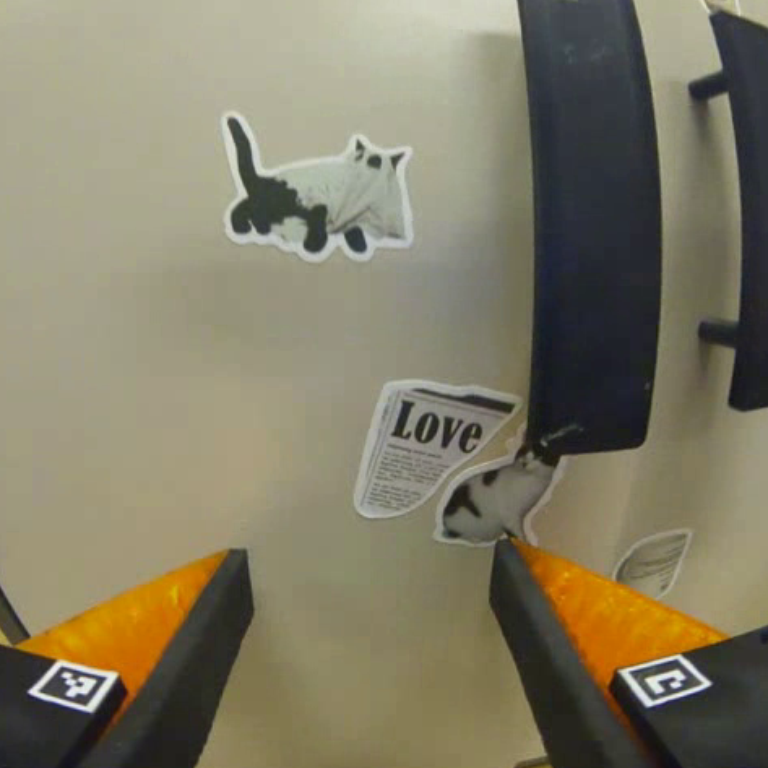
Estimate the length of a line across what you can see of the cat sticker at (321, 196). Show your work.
Physical span ~ 5.3 cm
Edge pixels: (232, 181), (412, 212)
Span in pixels = sqrt((412 - 232)**2 + (212 - 181)**2) = 183 px
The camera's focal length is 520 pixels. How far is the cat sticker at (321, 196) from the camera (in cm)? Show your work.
Distance = focal length * physical span / span in pixels = 520 * 5.3 / 183 = 15.1 cm
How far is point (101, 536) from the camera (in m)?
0.156
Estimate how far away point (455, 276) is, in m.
0.149
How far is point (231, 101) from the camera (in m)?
0.139
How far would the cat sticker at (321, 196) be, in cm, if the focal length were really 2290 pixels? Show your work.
Distance = focal length * physical span / span in pixels = 2290 * 5.3 / 183 = 66.3 cm
